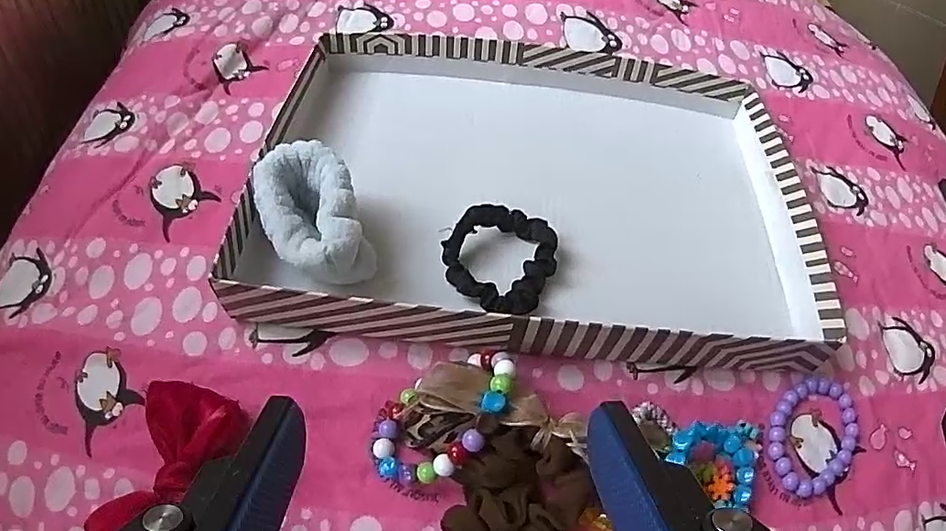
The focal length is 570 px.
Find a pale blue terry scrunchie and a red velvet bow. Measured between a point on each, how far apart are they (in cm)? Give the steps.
Pale blue terry scrunchie: pixel (314, 218), depth ≈ 29.4 cm
Red velvet bow: pixel (181, 438), depth ≈ 22.8 cm
Gap in the image plane ≈ 11.5 cm
Depth gap = 29.4 − 22.8 = 6.6 cm
Straight-line distance = √(gap in the image plane² + depth gap²) = √(11.5² + 6.6²) = 13.3 cm
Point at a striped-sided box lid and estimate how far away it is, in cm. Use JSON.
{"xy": [524, 333], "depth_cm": 25.8}
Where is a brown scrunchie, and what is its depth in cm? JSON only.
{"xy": [510, 520], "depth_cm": 21.4}
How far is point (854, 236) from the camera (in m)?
0.336
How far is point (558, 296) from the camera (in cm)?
29.8
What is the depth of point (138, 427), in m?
0.246
